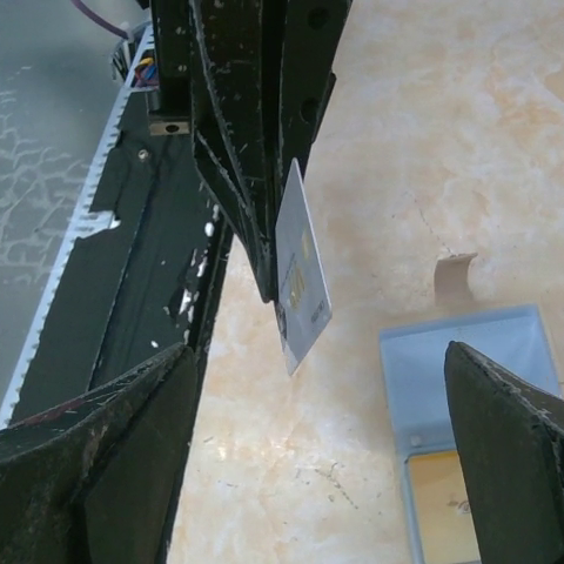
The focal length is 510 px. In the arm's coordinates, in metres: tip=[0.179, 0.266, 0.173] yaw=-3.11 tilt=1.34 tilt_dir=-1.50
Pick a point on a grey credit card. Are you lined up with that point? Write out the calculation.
Grey credit card: pixel (302, 306)
Going straight down, the gripper lands at: (373, 446)
Offset right in the picture: about -0.010 m
Offset up in the picture: about 0.025 m
Picture right, in the arm's axes = (cos(yaw), sin(yaw)) = (cos(-3.11), sin(-3.11)) = (-1.000, -0.032)
Picture up, in the arm's axes = (-sin(yaw), cos(yaw)) = (0.032, -1.000)
Move = offset right * picture right + offset up * picture up = -0.010 * (-1.000, -0.032) + 0.025 * (0.032, -1.000) = (0.011, -0.025) m
New position = tip + move = (0.179, 0.266) + (0.011, -0.025) = (0.190, 0.241) m
Distance to move = sqrt(0.011^2 + (-0.025)^2) = 0.027 m
Lined up (within 0.02 m)? 0.027 >= 0.02, so no
